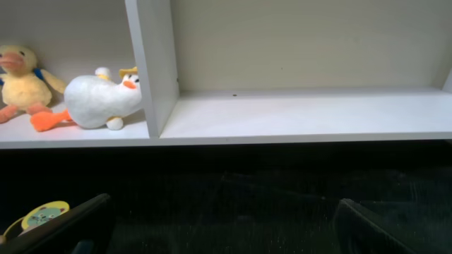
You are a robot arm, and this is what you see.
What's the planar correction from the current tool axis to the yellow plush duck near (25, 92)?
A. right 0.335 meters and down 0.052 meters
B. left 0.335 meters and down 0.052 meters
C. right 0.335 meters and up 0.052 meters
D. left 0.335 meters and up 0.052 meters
B.
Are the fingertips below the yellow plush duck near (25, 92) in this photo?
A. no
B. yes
B.
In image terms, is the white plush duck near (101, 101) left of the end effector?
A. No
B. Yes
B.
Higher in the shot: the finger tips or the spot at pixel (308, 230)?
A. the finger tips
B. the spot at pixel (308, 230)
A.
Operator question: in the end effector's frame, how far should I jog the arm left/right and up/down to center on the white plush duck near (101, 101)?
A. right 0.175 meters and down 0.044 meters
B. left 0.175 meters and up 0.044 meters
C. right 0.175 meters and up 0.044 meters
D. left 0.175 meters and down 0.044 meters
D.
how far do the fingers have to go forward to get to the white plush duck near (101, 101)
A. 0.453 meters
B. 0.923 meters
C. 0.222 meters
C.
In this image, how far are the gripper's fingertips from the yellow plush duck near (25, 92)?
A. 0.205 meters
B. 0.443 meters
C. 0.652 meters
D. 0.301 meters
B.
